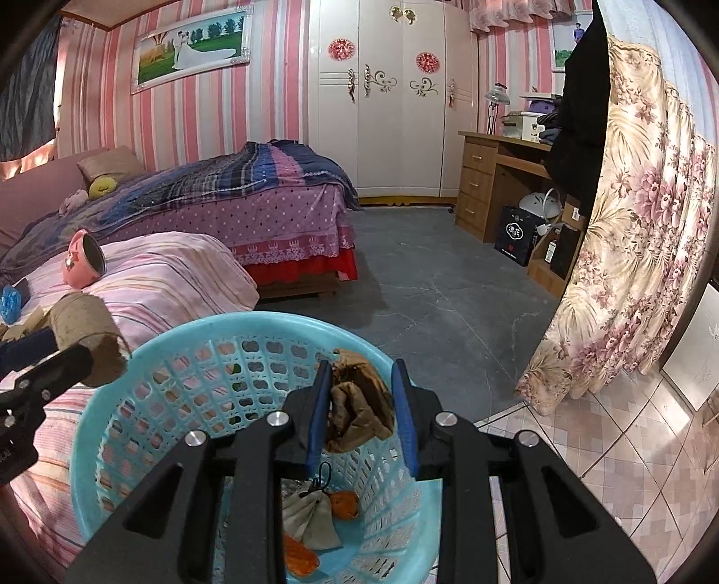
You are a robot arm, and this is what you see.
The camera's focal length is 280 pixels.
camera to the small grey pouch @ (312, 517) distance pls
0.233m
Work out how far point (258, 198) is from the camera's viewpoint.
0.808m
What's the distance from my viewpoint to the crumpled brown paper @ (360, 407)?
0.108m
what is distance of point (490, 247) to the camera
1.663m
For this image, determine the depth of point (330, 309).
1.080m
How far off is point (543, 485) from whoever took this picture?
0.044m
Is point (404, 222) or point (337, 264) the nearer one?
point (337, 264)
